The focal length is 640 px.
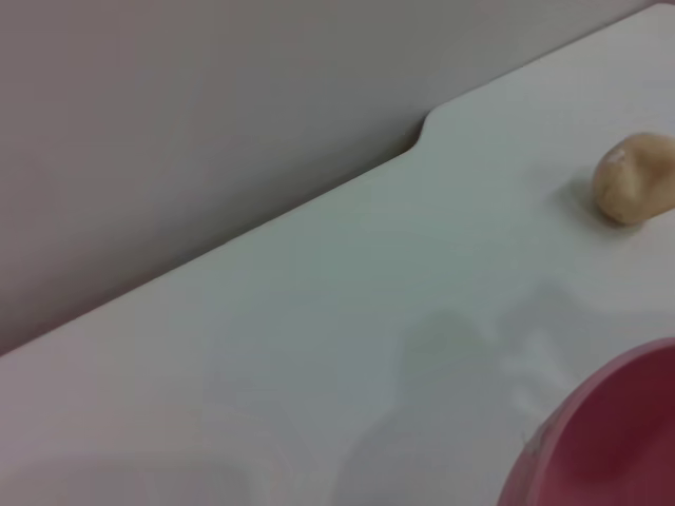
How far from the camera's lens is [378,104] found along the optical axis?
0.43 meters

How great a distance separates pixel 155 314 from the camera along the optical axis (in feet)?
1.09

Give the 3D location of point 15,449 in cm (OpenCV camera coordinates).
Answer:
(-13.4, 8.3, 27.6)

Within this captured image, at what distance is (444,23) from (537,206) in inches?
5.34

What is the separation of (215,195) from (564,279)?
21.5 centimetres

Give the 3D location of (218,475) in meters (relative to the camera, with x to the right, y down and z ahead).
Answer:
(-0.048, 0.096, 0.282)

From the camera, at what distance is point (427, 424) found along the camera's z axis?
1.027 feet

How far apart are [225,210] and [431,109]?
0.625ft

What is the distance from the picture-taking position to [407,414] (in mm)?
315

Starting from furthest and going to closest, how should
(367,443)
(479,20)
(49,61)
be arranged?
(479,20) > (367,443) > (49,61)

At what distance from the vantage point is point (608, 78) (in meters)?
0.56

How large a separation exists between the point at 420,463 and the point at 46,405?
0.17 meters

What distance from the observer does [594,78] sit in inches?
21.75

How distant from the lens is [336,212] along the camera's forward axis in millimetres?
401

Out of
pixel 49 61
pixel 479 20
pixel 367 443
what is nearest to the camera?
pixel 49 61

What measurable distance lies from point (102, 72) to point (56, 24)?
3.0 centimetres

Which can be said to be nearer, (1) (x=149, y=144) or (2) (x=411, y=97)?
(1) (x=149, y=144)

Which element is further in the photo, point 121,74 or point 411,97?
point 411,97

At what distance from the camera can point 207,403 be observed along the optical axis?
0.30 metres

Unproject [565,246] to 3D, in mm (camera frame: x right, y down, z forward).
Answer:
(149, -6, 410)

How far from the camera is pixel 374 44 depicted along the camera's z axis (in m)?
0.39

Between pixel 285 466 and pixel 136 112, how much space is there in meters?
0.17

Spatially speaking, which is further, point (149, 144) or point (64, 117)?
point (149, 144)
